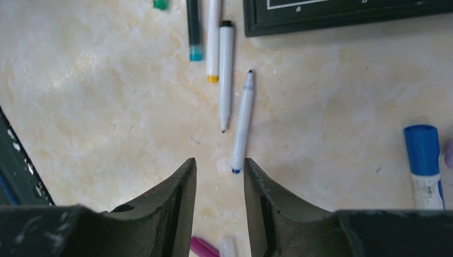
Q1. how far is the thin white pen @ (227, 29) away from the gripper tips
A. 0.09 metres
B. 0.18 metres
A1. A

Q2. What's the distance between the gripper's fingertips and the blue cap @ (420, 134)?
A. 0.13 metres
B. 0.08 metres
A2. A

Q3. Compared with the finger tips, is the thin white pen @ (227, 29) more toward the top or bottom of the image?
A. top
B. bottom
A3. A

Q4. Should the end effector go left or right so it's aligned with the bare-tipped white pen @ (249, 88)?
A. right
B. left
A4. A

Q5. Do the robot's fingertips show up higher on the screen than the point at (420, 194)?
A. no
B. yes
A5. B

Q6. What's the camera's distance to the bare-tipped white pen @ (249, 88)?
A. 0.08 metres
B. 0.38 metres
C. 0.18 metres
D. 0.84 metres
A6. C

